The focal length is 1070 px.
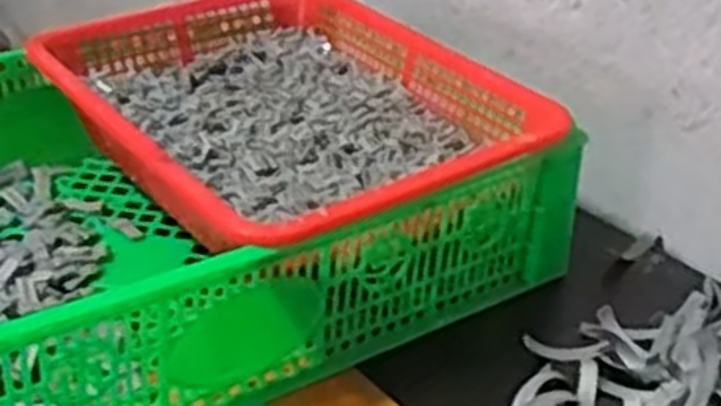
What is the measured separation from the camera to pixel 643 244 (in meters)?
0.704

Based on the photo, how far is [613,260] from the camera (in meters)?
0.693

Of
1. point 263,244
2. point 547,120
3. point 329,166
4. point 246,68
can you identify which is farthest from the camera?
point 246,68

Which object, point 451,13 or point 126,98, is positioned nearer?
point 126,98

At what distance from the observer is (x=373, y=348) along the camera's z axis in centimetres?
60.2

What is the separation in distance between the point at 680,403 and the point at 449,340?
0.427 ft

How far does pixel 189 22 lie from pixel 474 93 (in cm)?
21.5

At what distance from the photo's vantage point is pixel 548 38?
746 mm

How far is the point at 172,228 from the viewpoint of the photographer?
0.681m

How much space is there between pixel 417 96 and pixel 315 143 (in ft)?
0.248

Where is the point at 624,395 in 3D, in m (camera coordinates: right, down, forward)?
(0.142, 0.104, 0.569)

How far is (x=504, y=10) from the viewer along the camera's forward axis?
0.770m

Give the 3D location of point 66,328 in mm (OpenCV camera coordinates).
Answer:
(-125, 53, 459)

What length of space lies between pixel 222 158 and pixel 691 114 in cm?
30.0

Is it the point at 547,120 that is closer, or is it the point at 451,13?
the point at 547,120

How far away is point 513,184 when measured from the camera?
2.021 ft

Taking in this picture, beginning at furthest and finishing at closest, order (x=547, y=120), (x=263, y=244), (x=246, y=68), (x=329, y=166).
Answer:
1. (x=246, y=68)
2. (x=329, y=166)
3. (x=547, y=120)
4. (x=263, y=244)

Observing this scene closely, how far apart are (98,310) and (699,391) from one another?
31.4 cm

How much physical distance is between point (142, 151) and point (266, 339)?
119 mm

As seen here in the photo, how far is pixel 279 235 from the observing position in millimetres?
508

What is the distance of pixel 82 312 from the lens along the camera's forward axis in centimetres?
45.6

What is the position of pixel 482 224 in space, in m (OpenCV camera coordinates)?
(0.071, 0.012, 0.616)
